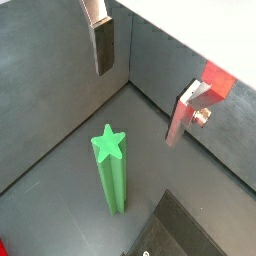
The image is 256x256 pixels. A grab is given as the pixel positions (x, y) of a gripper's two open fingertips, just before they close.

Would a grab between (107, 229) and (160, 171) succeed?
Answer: No

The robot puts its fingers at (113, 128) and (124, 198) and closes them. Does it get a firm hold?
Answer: Yes

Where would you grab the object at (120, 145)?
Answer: [[86, 166], [135, 155]]

